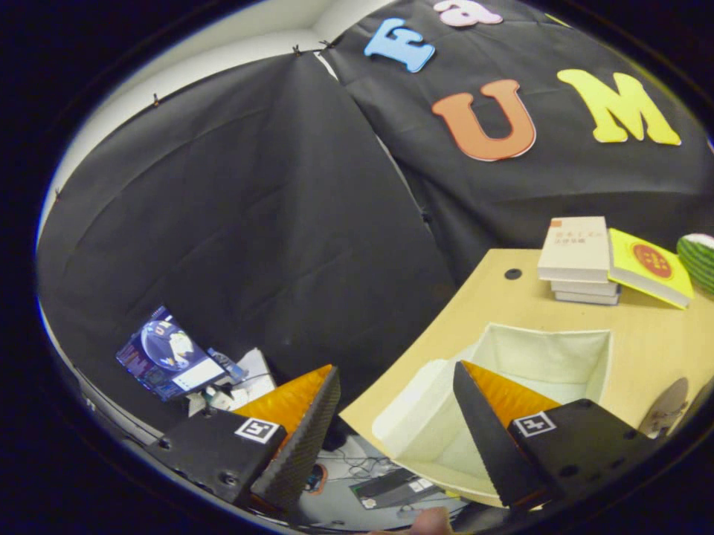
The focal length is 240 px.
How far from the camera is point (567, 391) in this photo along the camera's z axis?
0.812 ft

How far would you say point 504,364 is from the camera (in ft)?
1.120

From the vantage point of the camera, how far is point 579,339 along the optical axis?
8.00 inches

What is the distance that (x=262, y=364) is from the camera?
802mm

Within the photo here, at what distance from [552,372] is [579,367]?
57 millimetres

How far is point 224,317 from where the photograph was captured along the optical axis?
0.835 meters

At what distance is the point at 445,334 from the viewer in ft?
1.896

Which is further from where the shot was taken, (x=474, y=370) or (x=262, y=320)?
(x=262, y=320)

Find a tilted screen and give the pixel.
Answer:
(164, 357)

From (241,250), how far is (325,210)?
35.9 centimetres

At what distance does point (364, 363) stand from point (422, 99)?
4.325 ft

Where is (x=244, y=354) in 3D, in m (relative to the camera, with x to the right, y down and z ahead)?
(-0.476, 0.394, 0.871)

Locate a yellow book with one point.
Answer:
(648,267)

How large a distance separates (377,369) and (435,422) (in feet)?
2.870

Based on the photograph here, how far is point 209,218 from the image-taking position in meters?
0.771

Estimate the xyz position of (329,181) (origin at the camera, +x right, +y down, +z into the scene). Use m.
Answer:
(-0.114, -0.381, 0.895)

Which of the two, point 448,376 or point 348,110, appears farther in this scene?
point 348,110

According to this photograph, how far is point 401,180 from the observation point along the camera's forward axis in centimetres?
98.2

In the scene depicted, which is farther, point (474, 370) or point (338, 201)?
point (338, 201)

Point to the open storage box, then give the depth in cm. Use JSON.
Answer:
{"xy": [547, 357], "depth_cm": 26.1}

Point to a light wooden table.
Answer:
(651,348)
